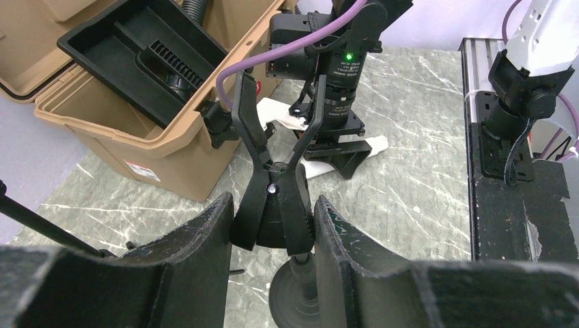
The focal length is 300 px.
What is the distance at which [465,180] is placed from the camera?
462mm

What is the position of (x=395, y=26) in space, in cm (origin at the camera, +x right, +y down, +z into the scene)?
(25.5, -33.2, 69.9)

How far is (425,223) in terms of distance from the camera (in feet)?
1.40

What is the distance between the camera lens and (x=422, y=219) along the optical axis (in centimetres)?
43.1

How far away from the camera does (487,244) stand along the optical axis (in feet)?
1.31

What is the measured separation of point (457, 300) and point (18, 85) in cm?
57.1

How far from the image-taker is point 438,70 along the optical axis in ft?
2.05

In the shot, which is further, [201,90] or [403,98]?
[403,98]

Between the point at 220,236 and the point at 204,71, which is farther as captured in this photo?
the point at 204,71

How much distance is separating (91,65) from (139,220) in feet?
0.81

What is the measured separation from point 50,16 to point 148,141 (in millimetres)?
296

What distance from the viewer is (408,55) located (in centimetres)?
66.5

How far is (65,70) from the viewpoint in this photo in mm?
448

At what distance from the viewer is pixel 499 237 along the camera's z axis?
0.40 meters

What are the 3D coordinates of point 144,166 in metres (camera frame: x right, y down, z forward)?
(-0.216, 0.001, 0.438)

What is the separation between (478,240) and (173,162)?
42.6 centimetres

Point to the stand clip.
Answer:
(270,225)

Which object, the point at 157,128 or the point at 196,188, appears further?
the point at 157,128
